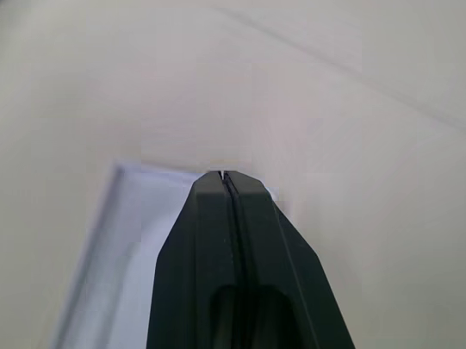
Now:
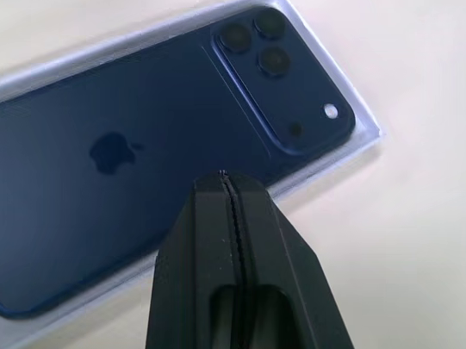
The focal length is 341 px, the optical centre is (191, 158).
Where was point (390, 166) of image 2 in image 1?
hidden
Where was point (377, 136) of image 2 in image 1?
hidden
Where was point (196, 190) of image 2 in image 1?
on the gripper
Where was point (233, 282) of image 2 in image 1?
on the gripper
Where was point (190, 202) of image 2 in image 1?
on the gripper
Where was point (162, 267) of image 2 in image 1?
on the gripper
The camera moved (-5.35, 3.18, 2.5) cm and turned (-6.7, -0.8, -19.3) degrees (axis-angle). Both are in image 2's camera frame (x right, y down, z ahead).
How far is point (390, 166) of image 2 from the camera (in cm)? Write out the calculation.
In image 1: hidden, so can't triangulate
Depth ≈ 15.7 cm
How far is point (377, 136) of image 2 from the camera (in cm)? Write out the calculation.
In image 1: hidden, so can't triangulate
Depth ≈ 16.1 cm
